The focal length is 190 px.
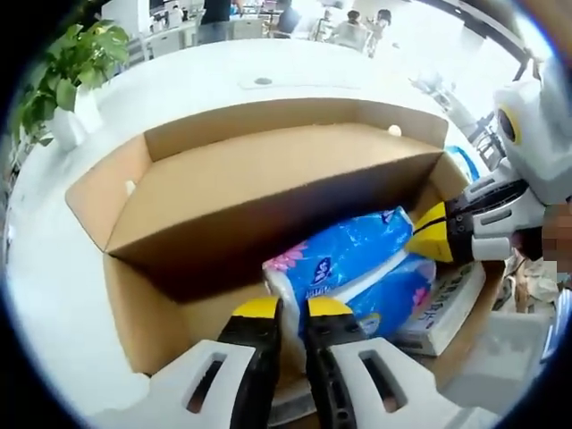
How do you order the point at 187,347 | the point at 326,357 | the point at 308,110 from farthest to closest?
the point at 308,110 > the point at 187,347 > the point at 326,357

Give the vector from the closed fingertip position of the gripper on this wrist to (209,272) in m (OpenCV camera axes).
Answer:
(-0.059, -0.007, 0.001)

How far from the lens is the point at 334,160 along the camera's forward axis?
121 mm

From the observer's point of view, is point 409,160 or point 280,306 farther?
point 409,160

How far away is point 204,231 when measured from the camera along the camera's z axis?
88 mm

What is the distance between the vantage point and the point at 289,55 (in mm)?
447

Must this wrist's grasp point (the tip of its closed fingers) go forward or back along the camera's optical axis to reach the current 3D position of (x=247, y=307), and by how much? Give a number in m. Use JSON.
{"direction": "back", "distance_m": 0.037}

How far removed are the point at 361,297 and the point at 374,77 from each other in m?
0.672

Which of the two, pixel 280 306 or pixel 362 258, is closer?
pixel 280 306

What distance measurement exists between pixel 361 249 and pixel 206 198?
106 mm

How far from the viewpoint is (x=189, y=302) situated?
0.129 m

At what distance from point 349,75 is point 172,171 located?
535 millimetres

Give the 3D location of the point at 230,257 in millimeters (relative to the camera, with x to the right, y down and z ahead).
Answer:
(-43, 31, 122)

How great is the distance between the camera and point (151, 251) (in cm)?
7.9

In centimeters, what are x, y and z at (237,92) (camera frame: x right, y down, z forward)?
(-10.4, -22.3, 28.8)

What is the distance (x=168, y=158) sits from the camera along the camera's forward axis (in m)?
0.169

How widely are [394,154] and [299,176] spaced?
8.7cm

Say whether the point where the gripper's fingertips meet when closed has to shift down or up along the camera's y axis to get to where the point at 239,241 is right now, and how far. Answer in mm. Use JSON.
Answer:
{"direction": "up", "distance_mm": 33}

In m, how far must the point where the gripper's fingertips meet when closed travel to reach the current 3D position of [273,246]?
0.031

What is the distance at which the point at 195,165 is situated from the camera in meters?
0.135

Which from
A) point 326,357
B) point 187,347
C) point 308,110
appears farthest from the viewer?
point 308,110

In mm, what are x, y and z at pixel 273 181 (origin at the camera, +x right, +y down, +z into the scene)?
(-10, -16, 98)

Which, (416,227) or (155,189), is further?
(416,227)

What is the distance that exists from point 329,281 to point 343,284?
12 millimetres

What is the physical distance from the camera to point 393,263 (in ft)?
0.417

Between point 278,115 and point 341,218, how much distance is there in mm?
149

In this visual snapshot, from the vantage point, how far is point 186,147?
0.182 meters
